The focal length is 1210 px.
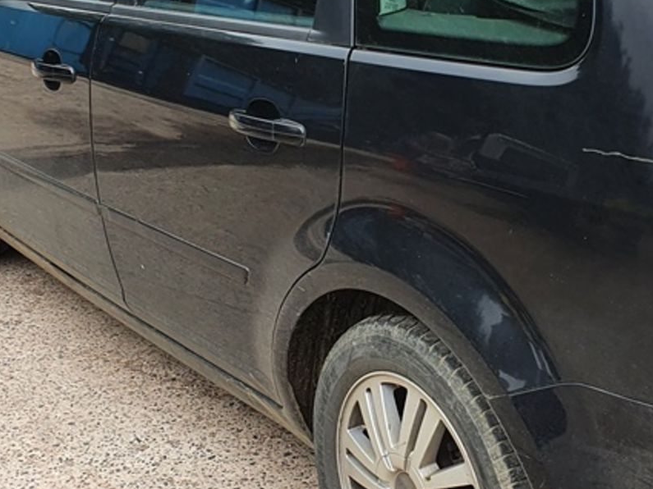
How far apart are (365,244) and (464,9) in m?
0.49

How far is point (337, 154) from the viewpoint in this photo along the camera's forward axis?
2353 mm

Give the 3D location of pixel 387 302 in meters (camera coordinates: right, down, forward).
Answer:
(0.12, 0.12, 2.43)

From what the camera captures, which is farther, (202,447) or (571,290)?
(202,447)

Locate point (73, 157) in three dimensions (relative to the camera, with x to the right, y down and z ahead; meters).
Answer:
(-0.67, -0.23, 3.35)

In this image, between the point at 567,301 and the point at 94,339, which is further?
the point at 94,339

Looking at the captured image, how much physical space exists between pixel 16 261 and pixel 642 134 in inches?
138

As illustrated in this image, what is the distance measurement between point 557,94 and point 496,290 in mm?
357

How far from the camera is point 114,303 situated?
3449mm

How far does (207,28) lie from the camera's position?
2728mm

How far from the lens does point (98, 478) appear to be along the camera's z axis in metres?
3.26

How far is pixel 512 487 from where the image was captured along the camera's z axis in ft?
6.97

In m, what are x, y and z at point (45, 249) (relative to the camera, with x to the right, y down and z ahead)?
(-0.84, 0.01, 3.79)

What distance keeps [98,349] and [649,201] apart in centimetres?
260

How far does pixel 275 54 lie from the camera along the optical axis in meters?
2.50

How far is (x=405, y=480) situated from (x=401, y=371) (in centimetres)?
25

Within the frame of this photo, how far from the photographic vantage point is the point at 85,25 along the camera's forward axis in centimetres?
318

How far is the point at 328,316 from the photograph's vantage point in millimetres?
2628

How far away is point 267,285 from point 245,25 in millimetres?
560

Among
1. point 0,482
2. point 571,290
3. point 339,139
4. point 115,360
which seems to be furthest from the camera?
point 115,360

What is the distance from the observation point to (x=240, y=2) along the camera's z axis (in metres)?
2.68

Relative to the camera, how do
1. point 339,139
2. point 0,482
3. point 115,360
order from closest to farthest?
1. point 339,139
2. point 0,482
3. point 115,360
